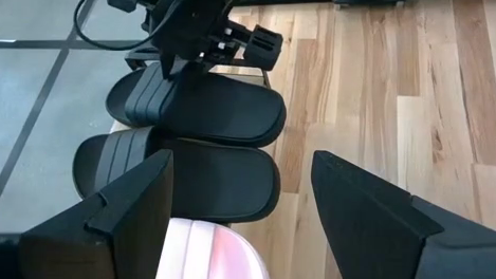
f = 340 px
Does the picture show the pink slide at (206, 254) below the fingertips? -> Yes
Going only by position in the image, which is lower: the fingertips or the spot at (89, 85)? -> The fingertips
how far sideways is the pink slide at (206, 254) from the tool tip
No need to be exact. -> Left by 21 mm
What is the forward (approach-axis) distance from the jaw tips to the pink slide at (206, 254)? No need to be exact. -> 156 mm
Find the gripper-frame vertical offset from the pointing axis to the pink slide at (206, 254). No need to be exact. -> Down by 180 mm
